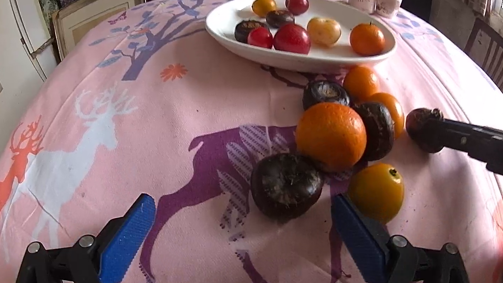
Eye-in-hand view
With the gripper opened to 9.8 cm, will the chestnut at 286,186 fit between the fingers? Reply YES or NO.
YES.
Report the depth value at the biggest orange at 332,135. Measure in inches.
About 4.5 in.
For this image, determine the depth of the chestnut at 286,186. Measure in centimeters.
About 11.4 cm.
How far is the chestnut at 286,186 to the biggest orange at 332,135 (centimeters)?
About 3.8 cm.
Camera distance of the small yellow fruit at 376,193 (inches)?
About 3.8 in.
